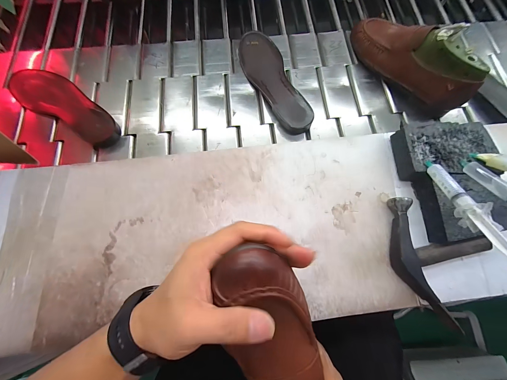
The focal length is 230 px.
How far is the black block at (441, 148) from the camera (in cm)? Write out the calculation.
Endpoints: (391, 148), (506, 128)
Physical span: about 17.3 cm
Span in pixels = sqrt((506 - 391)^2 + (148 - 128)^2) = 117 px
Distance = focal length * physical span / span in pixels = 230 * 17.3 / 117 = 34.0 cm
